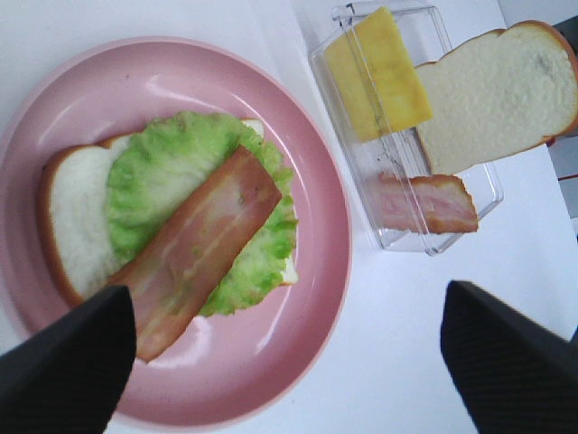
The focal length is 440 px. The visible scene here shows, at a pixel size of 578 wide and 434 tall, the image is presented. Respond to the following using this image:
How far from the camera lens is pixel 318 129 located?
0.296 metres

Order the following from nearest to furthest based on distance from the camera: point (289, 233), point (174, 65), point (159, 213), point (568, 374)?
point (568, 374) → point (159, 213) → point (174, 65) → point (289, 233)

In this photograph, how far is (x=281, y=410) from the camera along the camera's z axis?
287 millimetres

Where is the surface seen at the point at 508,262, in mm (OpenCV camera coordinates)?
(253, 75, 512)

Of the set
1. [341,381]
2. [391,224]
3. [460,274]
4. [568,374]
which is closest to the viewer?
[568,374]

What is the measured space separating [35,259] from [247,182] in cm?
11.0

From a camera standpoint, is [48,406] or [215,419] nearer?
[48,406]

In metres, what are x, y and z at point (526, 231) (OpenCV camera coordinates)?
(0.294, 0.042, 0.554)

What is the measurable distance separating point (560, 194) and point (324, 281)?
19.78 inches

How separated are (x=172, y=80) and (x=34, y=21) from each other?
73mm

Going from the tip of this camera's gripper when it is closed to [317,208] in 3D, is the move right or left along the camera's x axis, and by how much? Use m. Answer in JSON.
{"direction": "right", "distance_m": 0.021}

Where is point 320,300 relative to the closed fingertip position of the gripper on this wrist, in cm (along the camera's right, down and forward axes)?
(2.2, 3.7, 17.7)

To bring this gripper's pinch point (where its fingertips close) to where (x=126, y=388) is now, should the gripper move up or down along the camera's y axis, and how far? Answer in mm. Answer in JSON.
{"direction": "down", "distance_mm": 62}

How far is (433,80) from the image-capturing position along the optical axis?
0.398m

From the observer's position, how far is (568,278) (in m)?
0.612

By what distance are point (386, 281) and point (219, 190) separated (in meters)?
0.192

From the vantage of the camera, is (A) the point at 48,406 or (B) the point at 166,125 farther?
(B) the point at 166,125

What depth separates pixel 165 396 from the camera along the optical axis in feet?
0.758

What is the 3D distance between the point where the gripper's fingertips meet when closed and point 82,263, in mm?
125

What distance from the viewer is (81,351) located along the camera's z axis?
92 millimetres

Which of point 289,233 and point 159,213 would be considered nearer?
point 159,213

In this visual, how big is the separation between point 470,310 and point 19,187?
0.192 meters

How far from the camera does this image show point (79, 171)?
210 millimetres

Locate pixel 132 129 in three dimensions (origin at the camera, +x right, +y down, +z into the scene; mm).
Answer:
(-85, -37, 246)

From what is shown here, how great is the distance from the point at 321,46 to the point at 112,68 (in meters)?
0.171

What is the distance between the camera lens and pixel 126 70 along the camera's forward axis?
0.791ft

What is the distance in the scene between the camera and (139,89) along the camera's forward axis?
250 mm
